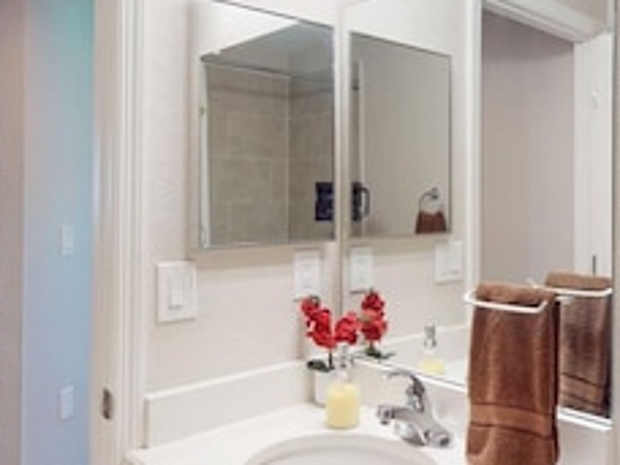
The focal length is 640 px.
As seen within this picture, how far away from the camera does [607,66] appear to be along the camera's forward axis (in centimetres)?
107

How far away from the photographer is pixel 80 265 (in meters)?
3.22

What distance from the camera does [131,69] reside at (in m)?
1.41

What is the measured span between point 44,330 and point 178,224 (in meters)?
1.79

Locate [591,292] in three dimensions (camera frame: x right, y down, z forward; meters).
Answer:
(0.53, 0.11, 1.12)

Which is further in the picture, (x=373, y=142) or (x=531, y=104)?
(x=373, y=142)

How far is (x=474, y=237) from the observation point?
137 centimetres

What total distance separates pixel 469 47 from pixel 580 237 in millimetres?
509

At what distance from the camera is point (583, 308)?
114cm

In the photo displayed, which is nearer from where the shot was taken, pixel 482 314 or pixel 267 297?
pixel 482 314

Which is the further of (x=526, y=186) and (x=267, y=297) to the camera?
(x=267, y=297)

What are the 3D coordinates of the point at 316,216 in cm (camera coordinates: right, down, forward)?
(4, -5, 169)

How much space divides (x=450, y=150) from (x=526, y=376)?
0.56 metres

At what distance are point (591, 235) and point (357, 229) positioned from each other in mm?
696

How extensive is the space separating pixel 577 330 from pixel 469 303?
0.23 meters

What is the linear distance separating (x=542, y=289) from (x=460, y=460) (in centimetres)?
39

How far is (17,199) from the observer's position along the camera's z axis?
291cm

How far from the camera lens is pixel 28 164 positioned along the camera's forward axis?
9.53 feet

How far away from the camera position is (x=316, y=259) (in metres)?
1.72

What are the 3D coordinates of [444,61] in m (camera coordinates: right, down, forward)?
(0.32, -0.40, 1.44)

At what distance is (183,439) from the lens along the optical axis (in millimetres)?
1492
